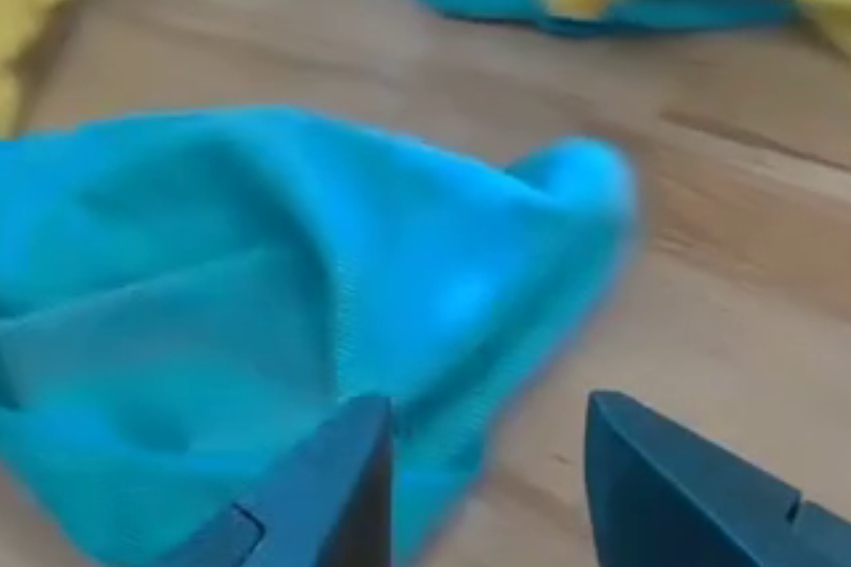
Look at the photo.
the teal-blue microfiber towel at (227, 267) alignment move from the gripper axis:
left: 7.2 cm, down: 3.8 cm
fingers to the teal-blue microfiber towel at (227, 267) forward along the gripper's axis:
16.5 cm
